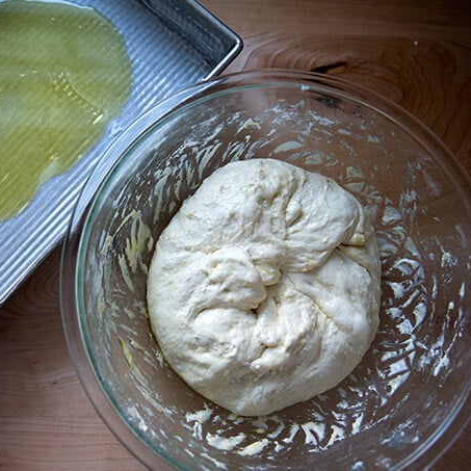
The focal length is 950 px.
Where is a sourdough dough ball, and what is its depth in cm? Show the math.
Position in the image: (264, 286)
Endpoints: (233, 411), (297, 167)
Apparent size = sqrt((297 - 233)^2 + (411 - 167)^2) = 252 px
Physical size: about 15.0 cm
Depth = focal length * physical size / apparent size = 950 * 15.0 / 252 = 56.5 cm
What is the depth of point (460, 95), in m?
0.631
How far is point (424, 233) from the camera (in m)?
0.596
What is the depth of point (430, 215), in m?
0.591
